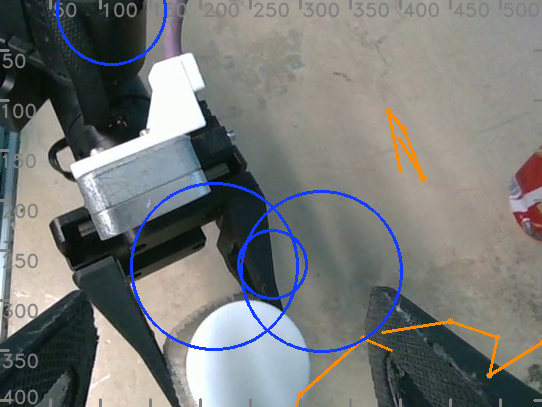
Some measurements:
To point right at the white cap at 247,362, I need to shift 0.6 cm to the right and 4.2 cm down.
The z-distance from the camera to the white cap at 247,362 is 13.3 cm.
